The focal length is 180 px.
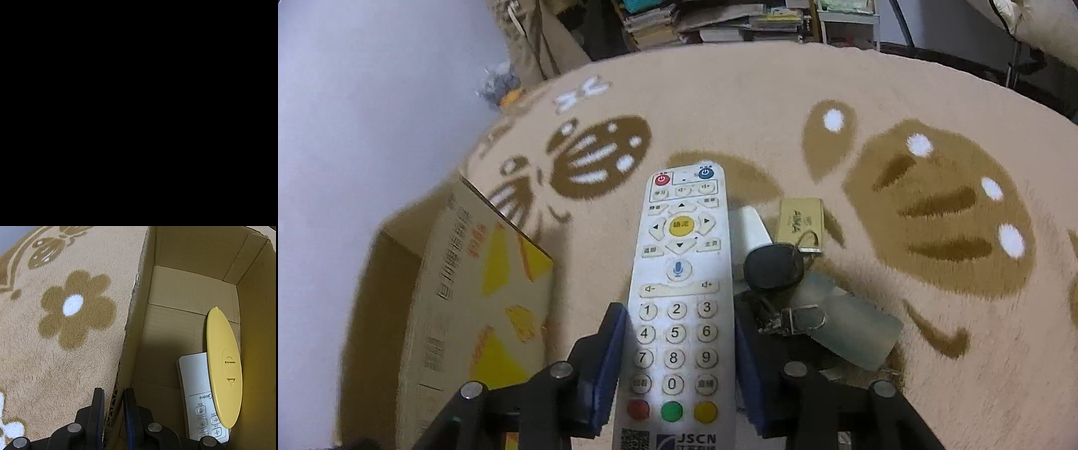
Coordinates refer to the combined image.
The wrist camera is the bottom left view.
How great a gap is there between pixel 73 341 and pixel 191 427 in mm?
168

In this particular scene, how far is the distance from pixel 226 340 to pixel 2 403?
30.1cm

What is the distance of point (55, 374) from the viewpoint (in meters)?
0.194

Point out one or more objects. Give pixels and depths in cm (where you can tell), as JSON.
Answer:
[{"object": "white Midea remote", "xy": [200, 399], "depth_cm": 16.7}, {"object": "open cardboard box", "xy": [269, 321]}, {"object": "beige blanket", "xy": [24, 338], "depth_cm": 21.0}, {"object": "yellow oval lid", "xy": [224, 367], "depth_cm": 17.8}]

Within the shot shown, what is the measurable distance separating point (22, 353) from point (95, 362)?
0.106 meters

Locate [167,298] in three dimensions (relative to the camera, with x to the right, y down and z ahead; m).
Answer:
(0.039, -0.050, 0.226)

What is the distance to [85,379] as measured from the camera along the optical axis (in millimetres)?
192

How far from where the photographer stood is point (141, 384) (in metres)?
0.190

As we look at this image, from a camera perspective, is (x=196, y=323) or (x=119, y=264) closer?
(x=196, y=323)

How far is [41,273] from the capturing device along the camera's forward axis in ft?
0.843

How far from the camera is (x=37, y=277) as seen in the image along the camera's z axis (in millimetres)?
254

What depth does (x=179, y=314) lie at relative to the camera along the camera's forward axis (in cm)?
21.9

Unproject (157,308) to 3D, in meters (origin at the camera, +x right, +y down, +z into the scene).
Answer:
(0.024, -0.037, 0.221)

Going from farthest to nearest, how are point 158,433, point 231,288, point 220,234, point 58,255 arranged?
point 58,255 > point 231,288 > point 220,234 > point 158,433

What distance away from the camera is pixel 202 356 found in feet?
0.614

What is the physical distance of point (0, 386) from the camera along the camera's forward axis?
0.184 meters

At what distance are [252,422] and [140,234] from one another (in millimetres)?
321

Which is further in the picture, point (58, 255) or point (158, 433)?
point (58, 255)
